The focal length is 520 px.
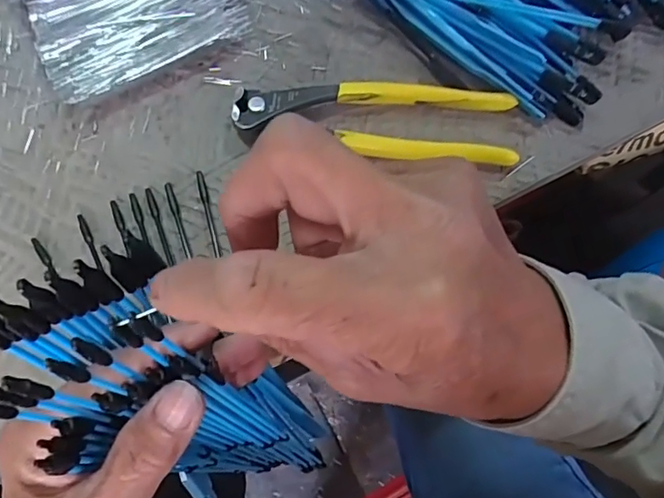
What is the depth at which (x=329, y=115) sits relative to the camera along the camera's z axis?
322 millimetres

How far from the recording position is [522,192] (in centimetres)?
30.3

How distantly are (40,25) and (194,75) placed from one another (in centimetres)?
10.2

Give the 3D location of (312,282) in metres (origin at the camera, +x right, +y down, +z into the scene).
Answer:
(-0.005, 0.008, 0.118)

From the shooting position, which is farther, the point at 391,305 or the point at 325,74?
the point at 325,74

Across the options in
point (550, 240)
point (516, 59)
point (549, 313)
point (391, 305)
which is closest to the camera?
point (391, 305)

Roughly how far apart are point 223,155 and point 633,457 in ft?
0.832

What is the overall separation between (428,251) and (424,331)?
0.062ft

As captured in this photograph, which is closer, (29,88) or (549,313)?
(549,313)

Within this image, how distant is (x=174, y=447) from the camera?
0.175 m

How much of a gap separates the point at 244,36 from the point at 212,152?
84mm

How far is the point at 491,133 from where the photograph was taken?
12.30 inches

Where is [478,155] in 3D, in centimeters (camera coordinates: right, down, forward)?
(8.5, -5.4, 30.0)

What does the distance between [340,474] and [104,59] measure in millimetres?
826

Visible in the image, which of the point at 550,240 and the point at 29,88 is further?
the point at 550,240

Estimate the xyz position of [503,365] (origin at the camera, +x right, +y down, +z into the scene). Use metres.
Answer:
(0.045, 0.031, 0.137)

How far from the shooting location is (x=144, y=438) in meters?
0.172

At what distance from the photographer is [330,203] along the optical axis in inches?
4.91

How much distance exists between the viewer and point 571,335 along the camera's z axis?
16.7 centimetres

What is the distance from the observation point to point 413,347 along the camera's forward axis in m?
0.118

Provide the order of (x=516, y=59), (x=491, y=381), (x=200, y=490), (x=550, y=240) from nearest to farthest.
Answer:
1. (x=491, y=381)
2. (x=516, y=59)
3. (x=200, y=490)
4. (x=550, y=240)

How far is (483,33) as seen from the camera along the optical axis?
309 millimetres

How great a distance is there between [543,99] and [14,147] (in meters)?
0.322
